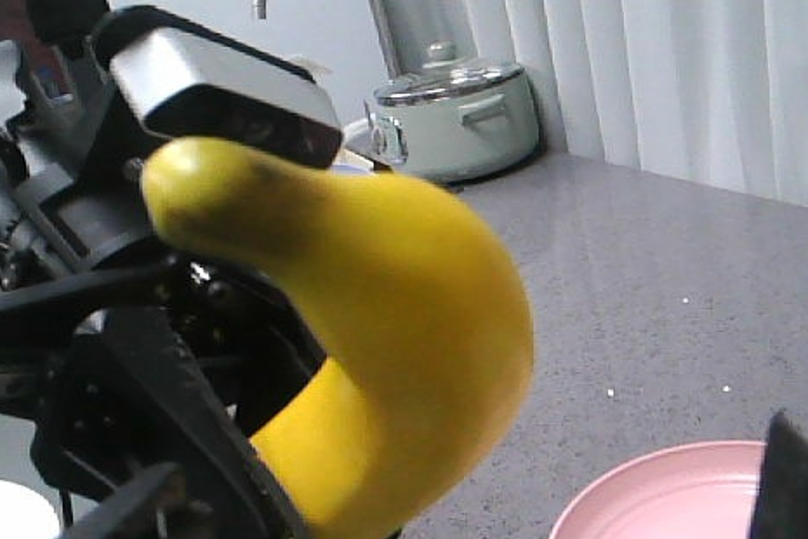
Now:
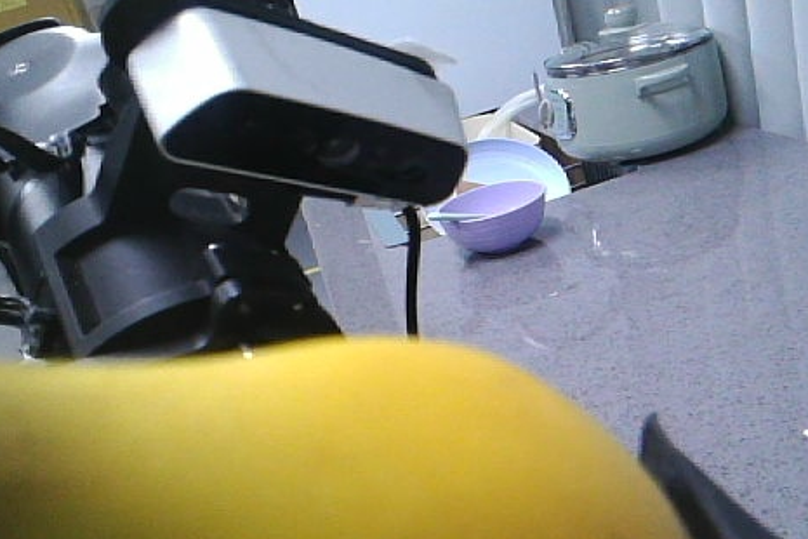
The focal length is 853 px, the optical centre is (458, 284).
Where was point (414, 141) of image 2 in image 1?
[305, 124]
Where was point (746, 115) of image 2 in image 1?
[555, 140]
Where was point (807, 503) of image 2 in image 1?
[610, 444]
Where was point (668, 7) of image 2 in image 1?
[483, 44]
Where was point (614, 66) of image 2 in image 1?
[438, 96]
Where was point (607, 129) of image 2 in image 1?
[435, 153]
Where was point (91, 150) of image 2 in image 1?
[22, 137]
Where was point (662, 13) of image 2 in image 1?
[479, 49]
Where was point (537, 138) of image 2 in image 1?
[371, 163]
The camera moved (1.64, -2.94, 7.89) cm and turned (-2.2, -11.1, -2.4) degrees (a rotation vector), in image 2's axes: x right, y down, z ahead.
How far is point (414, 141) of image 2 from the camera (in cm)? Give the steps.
Match in image 1: (305, 124)
Lens distortion: small
With the camera's turn undone = (305, 124) rotated by (2.2, 11.1, 2.4) degrees = (479, 90)
Parallax in x = 479 − 414 = 65 px
Pixels from centre = 479 − 458 = 21 px
Depth = (focal length × move right − pixels from centre × move ahead) / parallax = (853 × 1.64 − 21 × 7.89) / 65 = (1398.92 − 165.69) / 65 = 1233.23 / 65 = 19.0 cm
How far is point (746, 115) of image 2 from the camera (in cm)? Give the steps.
Match in image 1: (555, 140)
Lens distortion: small
With the camera's turn undone = (555, 140) rotated by (2.2, 11.1, 2.4) degrees = (737, 107)
Parallax in x = 737 − 746 = -9 px, too small to triangulate
Estimated depth ≈ 119.7 cm
